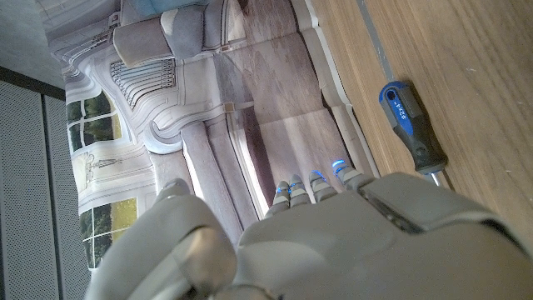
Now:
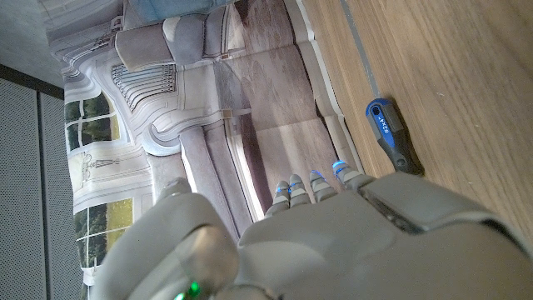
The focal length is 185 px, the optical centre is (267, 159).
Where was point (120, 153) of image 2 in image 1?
[122, 152]
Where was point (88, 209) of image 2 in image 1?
[93, 210]
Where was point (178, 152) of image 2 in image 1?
[180, 150]
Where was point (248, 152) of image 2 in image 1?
[252, 147]
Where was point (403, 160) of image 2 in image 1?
[423, 148]
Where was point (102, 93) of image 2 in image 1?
[102, 92]
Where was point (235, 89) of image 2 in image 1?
[236, 82]
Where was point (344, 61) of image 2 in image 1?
[352, 45]
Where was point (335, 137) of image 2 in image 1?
[343, 128]
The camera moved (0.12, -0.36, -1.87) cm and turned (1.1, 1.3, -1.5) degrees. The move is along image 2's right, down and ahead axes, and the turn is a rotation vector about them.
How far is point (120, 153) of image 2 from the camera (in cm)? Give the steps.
Match in image 1: (122, 152)
Lens distortion: small
Corrected for the turn = (122, 152) rotated by (-1.1, -1.3, 1.5) degrees = (115, 152)
Shift in x = 115 - 120 = -5 px, too small to triangulate
Depth ~ 59.0 cm
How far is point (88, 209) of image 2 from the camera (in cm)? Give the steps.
Match in image 1: (93, 210)
Lens distortion: small
Corrected for the turn = (93, 210) rotated by (-1.1, -1.3, 1.5) degrees = (83, 210)
Shift in x = 83 - 88 = -5 px, too small to triangulate
Depth ~ 53.8 cm
